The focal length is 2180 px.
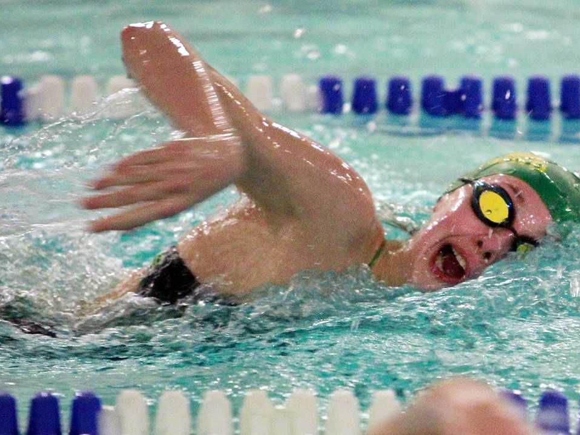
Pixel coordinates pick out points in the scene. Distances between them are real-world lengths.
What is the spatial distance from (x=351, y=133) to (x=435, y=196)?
1.63m

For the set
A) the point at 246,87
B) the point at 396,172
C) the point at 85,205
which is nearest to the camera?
the point at 85,205

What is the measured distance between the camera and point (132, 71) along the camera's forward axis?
4.72 meters

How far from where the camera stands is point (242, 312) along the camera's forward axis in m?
5.01

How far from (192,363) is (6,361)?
1.34 feet

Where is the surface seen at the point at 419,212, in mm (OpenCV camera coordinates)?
(398, -14, 6694)

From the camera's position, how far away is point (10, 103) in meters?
9.76

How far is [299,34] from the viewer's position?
43.1 feet

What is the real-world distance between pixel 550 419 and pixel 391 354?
2.22ft

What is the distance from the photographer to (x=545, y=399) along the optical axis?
166 inches

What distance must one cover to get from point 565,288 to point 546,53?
23.2ft

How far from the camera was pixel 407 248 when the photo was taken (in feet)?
17.0

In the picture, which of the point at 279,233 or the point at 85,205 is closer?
the point at 85,205

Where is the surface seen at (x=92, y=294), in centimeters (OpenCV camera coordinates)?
(-50, 20, 554)

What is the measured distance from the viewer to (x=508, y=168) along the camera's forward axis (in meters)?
5.26

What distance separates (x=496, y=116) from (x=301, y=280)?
518cm

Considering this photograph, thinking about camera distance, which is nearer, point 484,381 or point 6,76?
point 484,381

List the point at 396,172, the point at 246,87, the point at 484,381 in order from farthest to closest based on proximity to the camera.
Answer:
the point at 246,87
the point at 396,172
the point at 484,381

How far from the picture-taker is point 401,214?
6.57 meters

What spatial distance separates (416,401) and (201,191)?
6.59 feet

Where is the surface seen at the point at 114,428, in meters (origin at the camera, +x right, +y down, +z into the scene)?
(-0.34, 0.41, 4.26)

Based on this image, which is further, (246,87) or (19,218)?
(246,87)

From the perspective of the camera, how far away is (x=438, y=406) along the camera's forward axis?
5.61 feet
